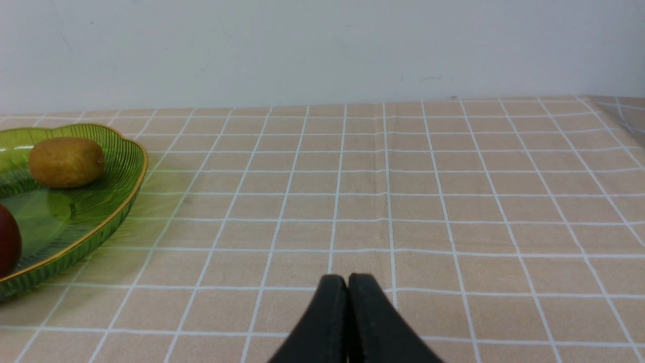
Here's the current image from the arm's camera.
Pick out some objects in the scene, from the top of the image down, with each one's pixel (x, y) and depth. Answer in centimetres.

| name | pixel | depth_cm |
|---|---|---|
| brown potato | [60, 162] | 41.9 |
| green bowl | [58, 229] | 39.2 |
| dark red fruit | [10, 240] | 33.1 |

